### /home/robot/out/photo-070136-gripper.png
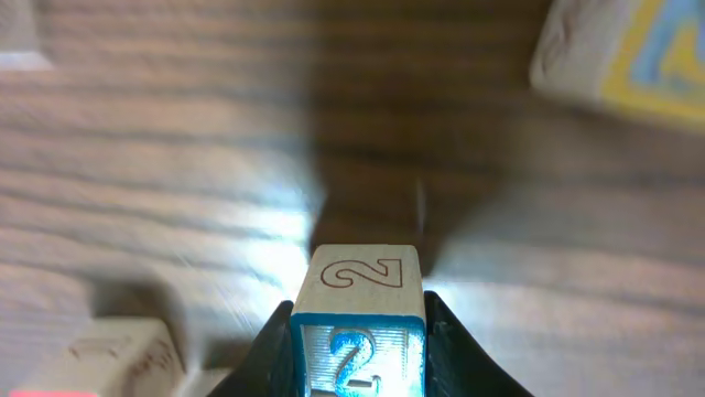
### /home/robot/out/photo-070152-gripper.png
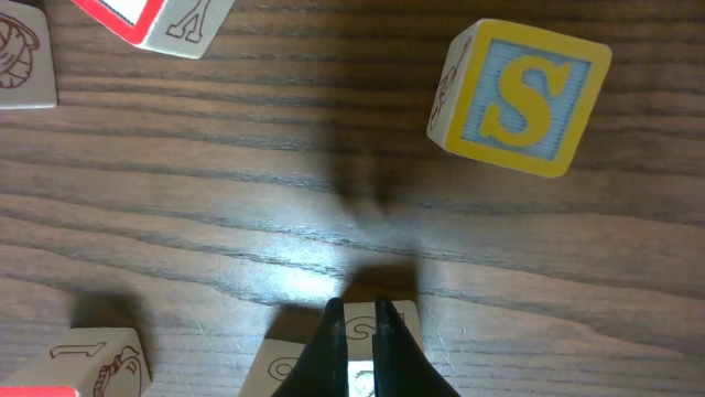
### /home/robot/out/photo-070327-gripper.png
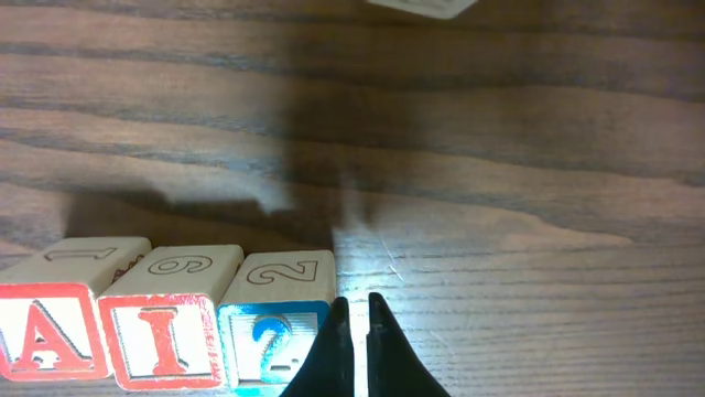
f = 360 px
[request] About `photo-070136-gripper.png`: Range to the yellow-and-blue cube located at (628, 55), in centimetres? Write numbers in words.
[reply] five centimetres
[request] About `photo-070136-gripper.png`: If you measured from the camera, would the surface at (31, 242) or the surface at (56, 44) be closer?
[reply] the surface at (56, 44)
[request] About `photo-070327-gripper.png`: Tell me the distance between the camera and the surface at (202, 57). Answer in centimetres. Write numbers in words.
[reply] ten centimetres
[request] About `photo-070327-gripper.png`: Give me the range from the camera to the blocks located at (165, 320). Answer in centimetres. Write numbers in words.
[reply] nine centimetres
